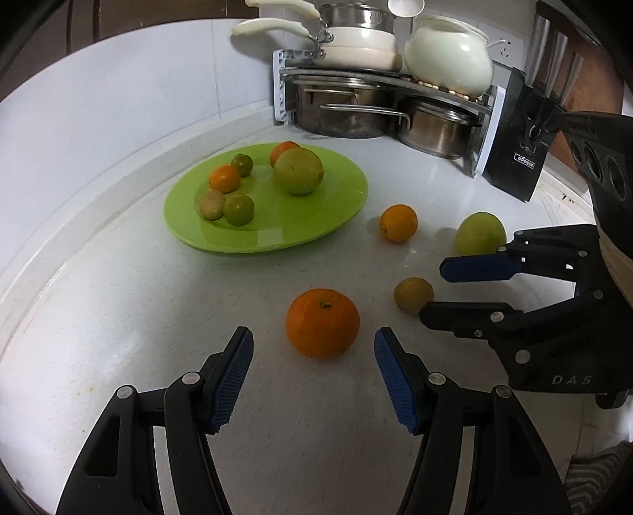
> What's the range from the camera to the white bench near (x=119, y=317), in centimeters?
About 15.2 cm
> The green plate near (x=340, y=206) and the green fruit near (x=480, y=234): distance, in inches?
About 5.1 in
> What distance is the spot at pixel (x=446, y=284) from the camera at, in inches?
About 7.1 in
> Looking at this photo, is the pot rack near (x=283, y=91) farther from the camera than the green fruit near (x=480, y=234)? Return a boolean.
True
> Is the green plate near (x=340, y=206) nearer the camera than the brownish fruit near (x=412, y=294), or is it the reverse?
The brownish fruit
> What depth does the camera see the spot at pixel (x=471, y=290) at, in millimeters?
About 176 mm
